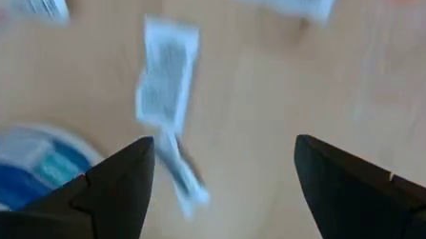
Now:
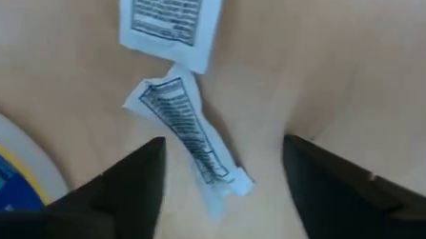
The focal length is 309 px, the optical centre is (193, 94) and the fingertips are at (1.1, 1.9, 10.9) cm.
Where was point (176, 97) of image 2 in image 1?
[165, 145]
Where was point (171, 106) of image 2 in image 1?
[162, 151]
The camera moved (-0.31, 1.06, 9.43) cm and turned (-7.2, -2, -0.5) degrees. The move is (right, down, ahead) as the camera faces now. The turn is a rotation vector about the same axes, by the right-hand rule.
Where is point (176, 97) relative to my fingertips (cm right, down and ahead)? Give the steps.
Same point in image 1: (165, 145)
Lens distortion: small
With the camera's turn undone = (165, 145) rotated by (7.2, 2, 0.5) degrees = (176, 105)
Shift in y = 105 - 97 = 8 px, too small to triangulate
Depth ≈ 10.6 cm
Right of the camera = (x - centre x) · depth / focal length = (176 - 193) · 10.6 / 309 = -0.6 cm
Down from the camera = (y - centre y) · depth / focal length = (97 - 94) · 10.6 / 309 = 0.1 cm
Offset = (right, down, depth) - fingertips = (-0.6, 0.1, 10.6) - (1.1, 1.9, 10.9) = (-1.7, -1.8, -0.3) cm
Would the fingertips close on that exact spot? maybe
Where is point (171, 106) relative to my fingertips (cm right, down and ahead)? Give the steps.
Same point in image 1: (162, 151)
Lens distortion: small, but the point shifts too little to triangulate reliably
Depth ≈ 10.8 cm
Right of the camera = (x - centre x) · depth / focal length = (171 - 193) · 10.8 / 309 = -0.8 cm
Down from the camera = (y - centre y) · depth / focal length = (106 - 94) · 10.8 / 309 = 0.4 cm
Offset = (right, down, depth) - fingertips = (-0.8, 0.4, 10.8) - (1.1, 1.9, 10.9) = (-1.9, -1.5, -0.1) cm
Would the fingertips close on that exact spot? maybe
